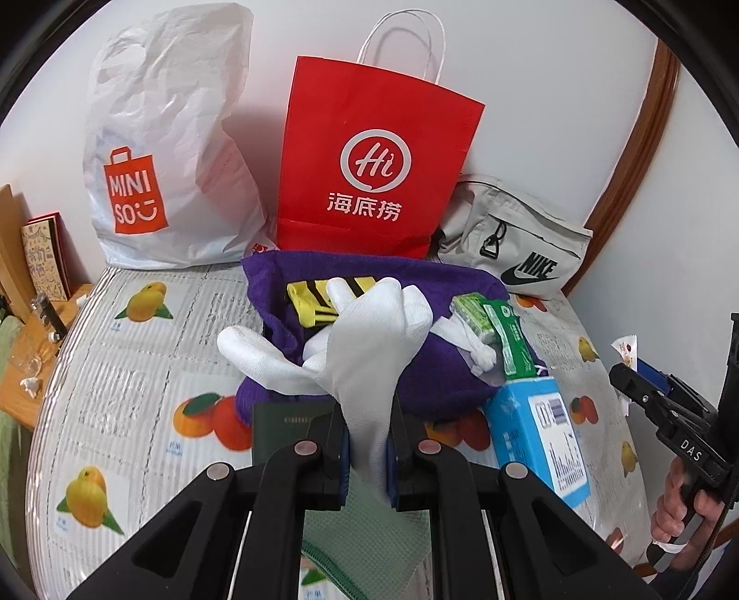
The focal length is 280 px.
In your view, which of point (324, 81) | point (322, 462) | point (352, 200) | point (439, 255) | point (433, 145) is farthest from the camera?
point (439, 255)

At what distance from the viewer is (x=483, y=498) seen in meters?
0.064

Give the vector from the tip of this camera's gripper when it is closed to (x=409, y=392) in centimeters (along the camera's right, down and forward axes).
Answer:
(4.8, 4.1, 16.1)

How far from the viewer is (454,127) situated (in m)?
0.273

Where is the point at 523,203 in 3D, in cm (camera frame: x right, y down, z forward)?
(25.3, -18.5, 37.2)

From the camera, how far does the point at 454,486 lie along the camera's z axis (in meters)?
0.061

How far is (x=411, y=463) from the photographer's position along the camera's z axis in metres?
0.075

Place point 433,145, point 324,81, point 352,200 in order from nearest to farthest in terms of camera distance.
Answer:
point 324,81, point 433,145, point 352,200

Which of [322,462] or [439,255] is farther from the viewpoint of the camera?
[439,255]

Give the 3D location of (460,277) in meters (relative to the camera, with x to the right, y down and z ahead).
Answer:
(0.147, -0.067, 0.418)

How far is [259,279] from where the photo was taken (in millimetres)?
301

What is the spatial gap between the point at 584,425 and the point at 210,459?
19.13 inches

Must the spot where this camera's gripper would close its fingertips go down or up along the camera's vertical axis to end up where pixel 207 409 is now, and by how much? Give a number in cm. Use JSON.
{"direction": "down", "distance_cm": 4.8}

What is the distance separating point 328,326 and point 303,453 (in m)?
0.209

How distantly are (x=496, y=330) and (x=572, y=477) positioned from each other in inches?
8.05

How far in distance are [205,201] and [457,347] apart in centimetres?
34.2

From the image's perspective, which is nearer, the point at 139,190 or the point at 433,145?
the point at 139,190

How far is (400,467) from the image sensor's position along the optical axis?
72 millimetres

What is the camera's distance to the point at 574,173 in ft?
1.446

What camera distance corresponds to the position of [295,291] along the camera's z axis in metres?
0.283

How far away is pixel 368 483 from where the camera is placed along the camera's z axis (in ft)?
0.324

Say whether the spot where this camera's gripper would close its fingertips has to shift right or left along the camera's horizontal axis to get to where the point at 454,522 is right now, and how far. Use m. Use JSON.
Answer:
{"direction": "right", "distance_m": 0.020}

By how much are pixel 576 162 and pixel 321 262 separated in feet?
1.942

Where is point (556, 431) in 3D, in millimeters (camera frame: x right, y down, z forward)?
(201, 116, 231)

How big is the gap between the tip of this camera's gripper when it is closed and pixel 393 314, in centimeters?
4.1

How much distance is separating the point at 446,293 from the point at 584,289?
520 millimetres

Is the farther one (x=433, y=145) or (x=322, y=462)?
(x=433, y=145)
